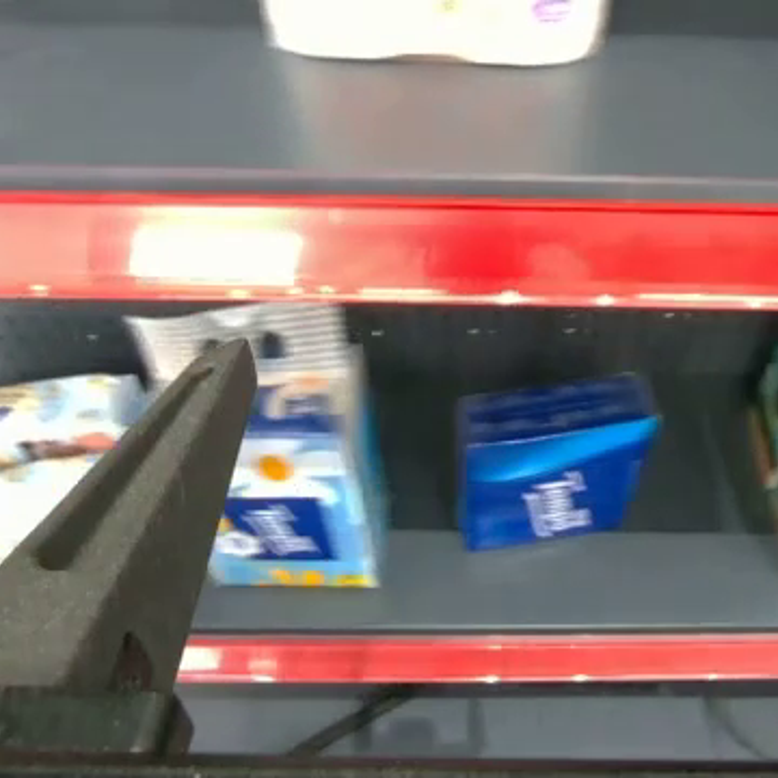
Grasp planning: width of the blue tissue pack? 6.1 in
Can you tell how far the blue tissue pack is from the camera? 21.4 in
